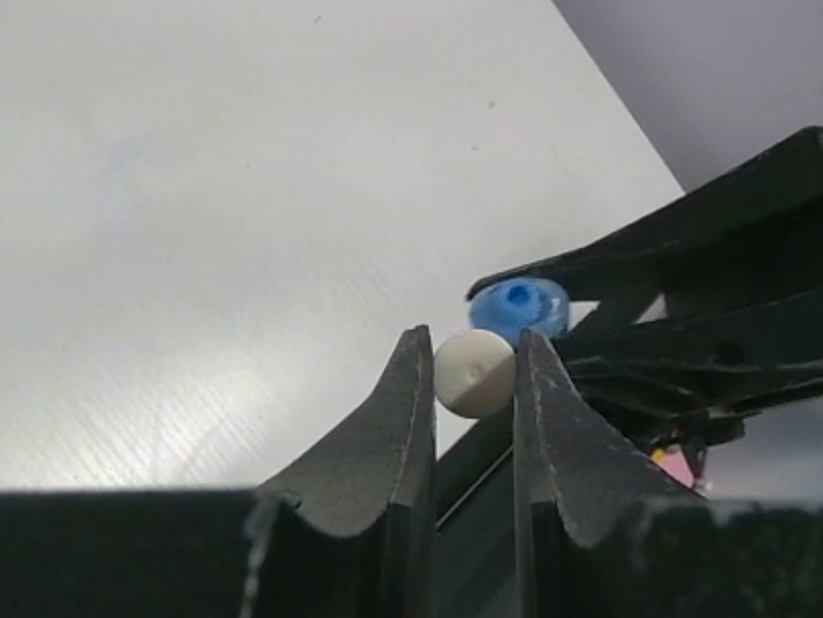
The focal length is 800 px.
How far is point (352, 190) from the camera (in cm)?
63.0
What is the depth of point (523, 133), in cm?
75.7
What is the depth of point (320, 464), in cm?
8.6
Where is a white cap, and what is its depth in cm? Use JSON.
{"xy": [474, 362], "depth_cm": 13.0}
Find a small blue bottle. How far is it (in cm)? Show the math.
Pixel: (515, 305)
Endpoints: (470, 313), (570, 313)
Apparent size = 570 - 470 = 100 px
Real size ~ 3.1 cm
Depth = focal length * real size / apparent size = 800 * 3.1 / 100 = 24.8 cm
